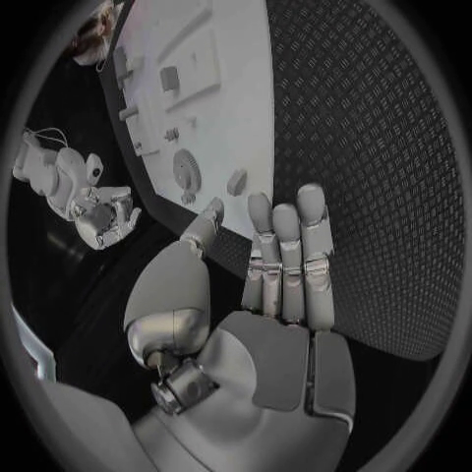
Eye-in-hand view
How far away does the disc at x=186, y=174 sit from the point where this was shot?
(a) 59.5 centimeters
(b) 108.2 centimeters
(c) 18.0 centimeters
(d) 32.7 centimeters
c
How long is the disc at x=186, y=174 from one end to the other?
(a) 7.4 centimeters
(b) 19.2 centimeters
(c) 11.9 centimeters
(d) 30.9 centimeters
a
